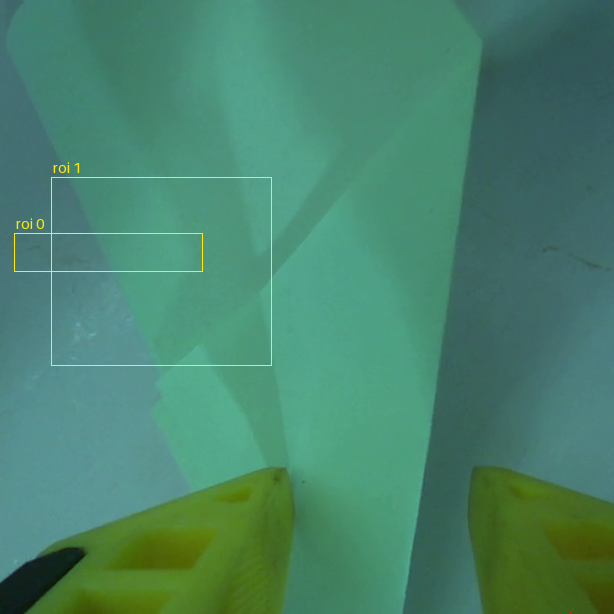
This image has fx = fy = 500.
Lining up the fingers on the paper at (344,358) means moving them 1 cm to the left and 1 cm up.
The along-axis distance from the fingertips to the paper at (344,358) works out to 3 cm.
